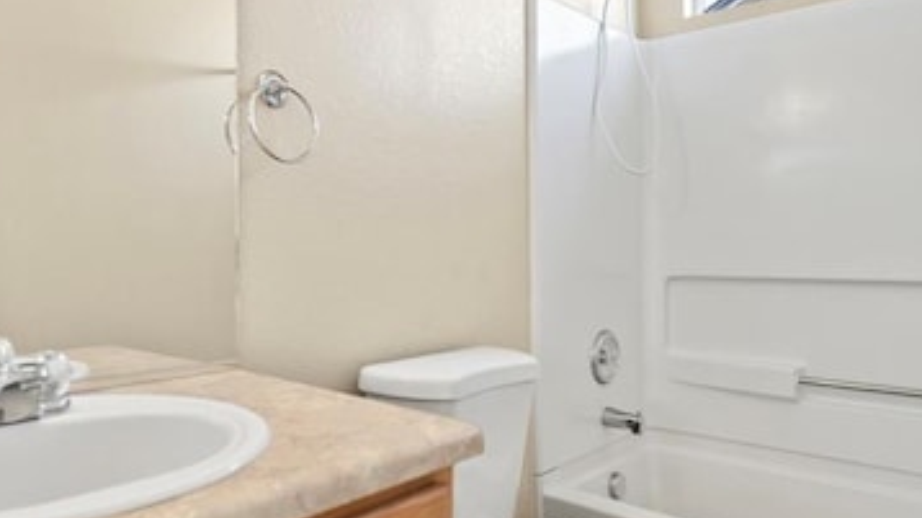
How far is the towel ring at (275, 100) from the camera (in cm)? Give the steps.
Edges: (277, 70), (277, 164)
Actual size ≈ 18.5 cm
Size in the image = 164 - 70 = 94 px
Focal length ≈ 680 px
Depth = focal length × actual size / size in the image = 680 × 18.5 / 94 = 133.8 cm
